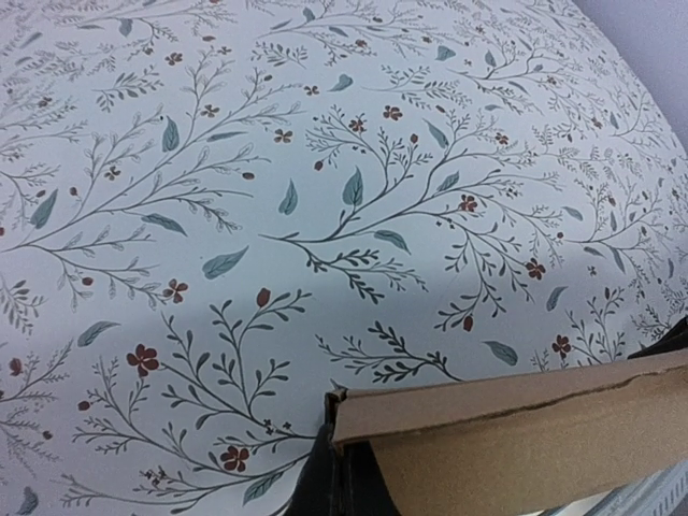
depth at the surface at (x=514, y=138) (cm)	30.3
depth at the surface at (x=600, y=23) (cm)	52.1
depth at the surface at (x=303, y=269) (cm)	22.5
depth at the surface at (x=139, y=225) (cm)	21.5
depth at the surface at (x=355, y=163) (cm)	25.9
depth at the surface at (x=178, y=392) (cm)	18.5
